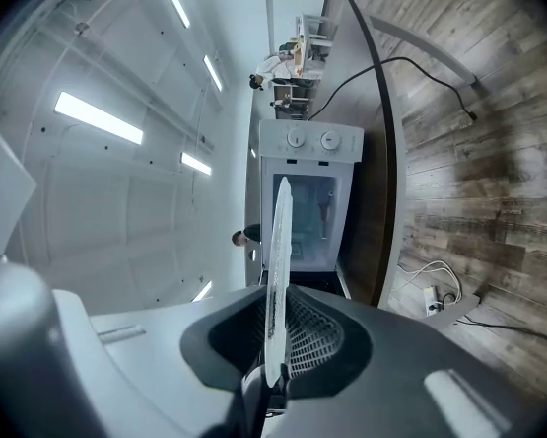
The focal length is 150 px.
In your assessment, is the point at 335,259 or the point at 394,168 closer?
the point at 394,168

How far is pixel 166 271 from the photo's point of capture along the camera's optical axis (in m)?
3.24

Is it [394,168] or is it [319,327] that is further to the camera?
[394,168]

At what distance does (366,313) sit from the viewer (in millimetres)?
61

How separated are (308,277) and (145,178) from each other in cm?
368.1

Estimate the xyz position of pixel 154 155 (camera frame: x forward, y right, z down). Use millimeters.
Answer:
(2691, -2665, -1390)

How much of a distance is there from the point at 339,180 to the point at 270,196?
0.19m

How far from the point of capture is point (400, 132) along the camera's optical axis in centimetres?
21.1

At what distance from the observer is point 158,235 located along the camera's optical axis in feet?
10.00

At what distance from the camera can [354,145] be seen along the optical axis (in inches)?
11.64

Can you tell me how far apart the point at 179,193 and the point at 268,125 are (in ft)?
13.93

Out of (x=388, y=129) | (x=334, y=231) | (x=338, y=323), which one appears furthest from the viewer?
(x=334, y=231)

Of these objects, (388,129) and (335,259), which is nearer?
(388,129)

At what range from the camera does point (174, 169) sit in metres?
3.40

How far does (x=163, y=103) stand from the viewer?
2.48m

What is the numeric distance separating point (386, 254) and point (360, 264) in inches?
3.89

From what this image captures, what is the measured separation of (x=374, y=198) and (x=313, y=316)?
31.0 cm

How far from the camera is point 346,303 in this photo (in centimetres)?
7.3

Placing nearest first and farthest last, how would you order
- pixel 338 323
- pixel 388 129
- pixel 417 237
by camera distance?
pixel 338 323 → pixel 388 129 → pixel 417 237

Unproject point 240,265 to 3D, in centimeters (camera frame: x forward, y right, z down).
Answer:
(535.5, -121.0, 173.1)

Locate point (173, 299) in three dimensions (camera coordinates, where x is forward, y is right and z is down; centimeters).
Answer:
(339.0, -271.4, 217.4)

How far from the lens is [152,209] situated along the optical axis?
112.23 inches

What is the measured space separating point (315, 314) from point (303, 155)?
322 mm
